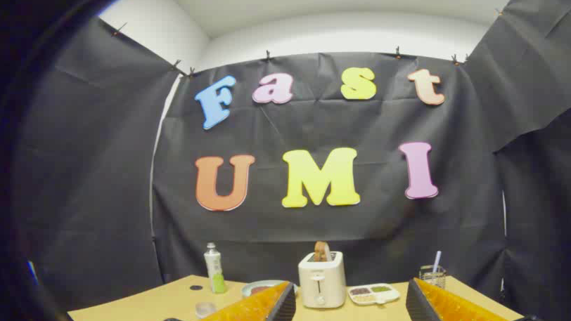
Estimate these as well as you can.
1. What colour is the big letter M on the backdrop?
Yellow
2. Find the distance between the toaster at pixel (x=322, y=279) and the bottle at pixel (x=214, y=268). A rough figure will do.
Best guess: 38cm.
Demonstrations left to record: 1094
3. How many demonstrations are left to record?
1094 demonstrations
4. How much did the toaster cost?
The photo can't tell
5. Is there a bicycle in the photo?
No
